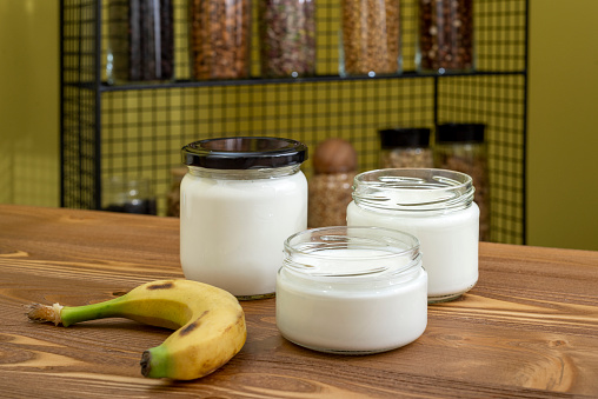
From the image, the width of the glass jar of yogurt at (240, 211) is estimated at 8 centimeters.
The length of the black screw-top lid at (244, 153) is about 8 centimeters.
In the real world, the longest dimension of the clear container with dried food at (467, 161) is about 15 centimeters.
